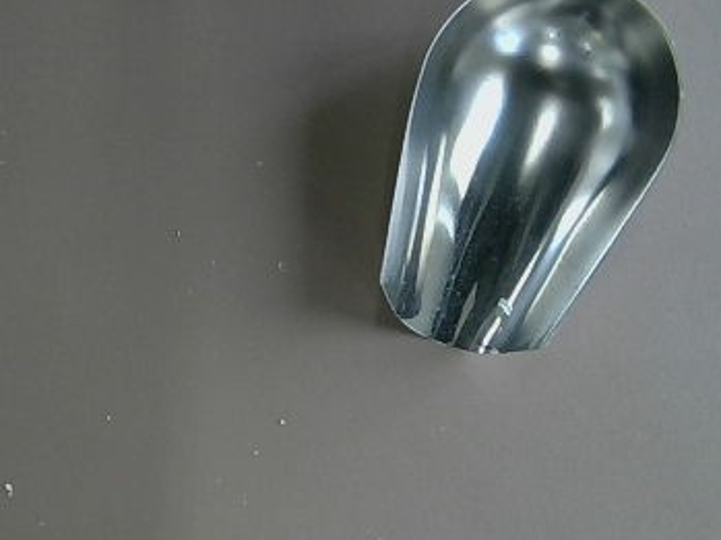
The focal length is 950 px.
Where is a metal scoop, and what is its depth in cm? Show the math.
Pixel: (542, 112)
Opposite edges: (447, 20), (678, 97)
Size in the image = sqrt((678 - 447)**2 + (97 - 20)**2) = 243 px
True size ~ 8.9 cm
Distance = focal length * true size / size in the image = 950 * 8.9 / 243 = 34.8 cm
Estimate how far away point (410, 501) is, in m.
0.39
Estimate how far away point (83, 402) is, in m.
0.39
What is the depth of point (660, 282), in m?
0.39
